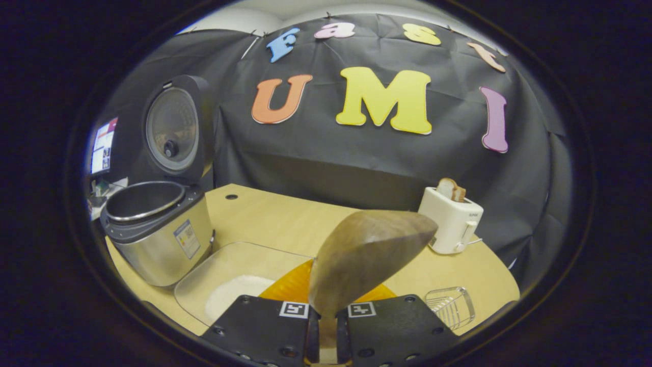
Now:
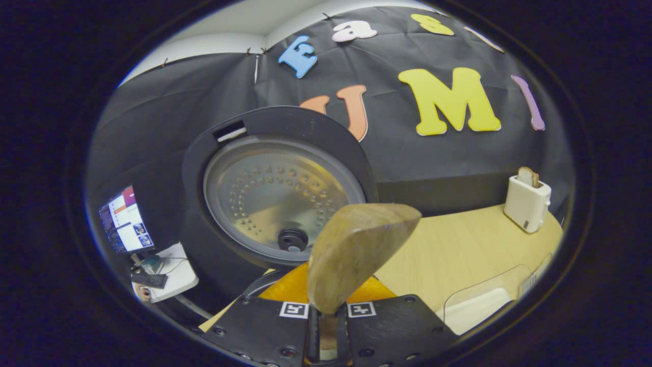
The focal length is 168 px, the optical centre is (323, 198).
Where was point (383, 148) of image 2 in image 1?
[301, 129]
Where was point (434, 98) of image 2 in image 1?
[364, 93]
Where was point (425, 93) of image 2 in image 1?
[357, 87]
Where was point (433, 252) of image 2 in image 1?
[295, 225]
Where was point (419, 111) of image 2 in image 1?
[344, 102]
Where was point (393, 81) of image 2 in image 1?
[336, 75]
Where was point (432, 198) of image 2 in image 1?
[333, 183]
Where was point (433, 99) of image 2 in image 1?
[362, 93]
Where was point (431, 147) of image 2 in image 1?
[346, 136]
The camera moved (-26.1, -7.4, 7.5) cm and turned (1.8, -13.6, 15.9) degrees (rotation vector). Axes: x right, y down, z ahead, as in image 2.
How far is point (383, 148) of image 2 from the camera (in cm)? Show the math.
In image 1: (301, 129)
Lens distortion: too large to triangulate
Estimated depth ≈ 61.3 cm
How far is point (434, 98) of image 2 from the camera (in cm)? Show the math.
In image 1: (364, 93)
Lens distortion: too large to triangulate
Estimated depth ≈ 41.5 cm
